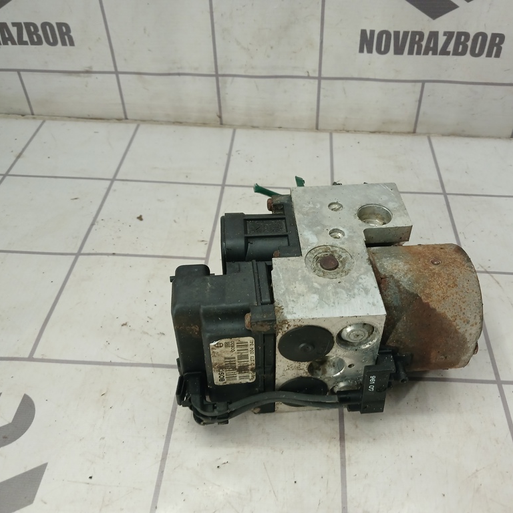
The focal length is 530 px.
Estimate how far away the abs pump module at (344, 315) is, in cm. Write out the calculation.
Edges: (170, 300), (482, 300)
Actual size ≈ 19.2 cm
Apparent size = 482 − 170 = 312 px
Distance from the camera = focal length × actual size ÷ apparent size = 530 × 19.2 ÷ 312 = 32.6 cm
